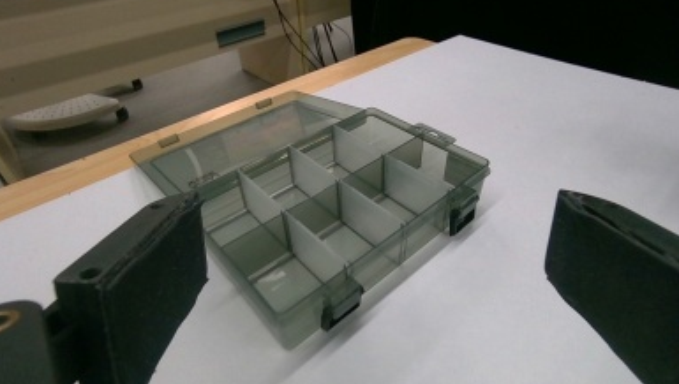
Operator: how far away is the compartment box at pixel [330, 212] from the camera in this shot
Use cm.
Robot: 28.9
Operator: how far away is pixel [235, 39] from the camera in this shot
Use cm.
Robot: 138.6
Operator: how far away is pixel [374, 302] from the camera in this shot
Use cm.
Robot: 24.6
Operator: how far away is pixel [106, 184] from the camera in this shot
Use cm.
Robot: 34.7
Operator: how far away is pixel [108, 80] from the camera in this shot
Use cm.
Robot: 118.4
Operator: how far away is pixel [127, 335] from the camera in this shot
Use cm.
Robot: 6.2
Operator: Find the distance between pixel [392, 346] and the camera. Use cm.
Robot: 22.3
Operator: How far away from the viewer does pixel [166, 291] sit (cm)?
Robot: 7.3
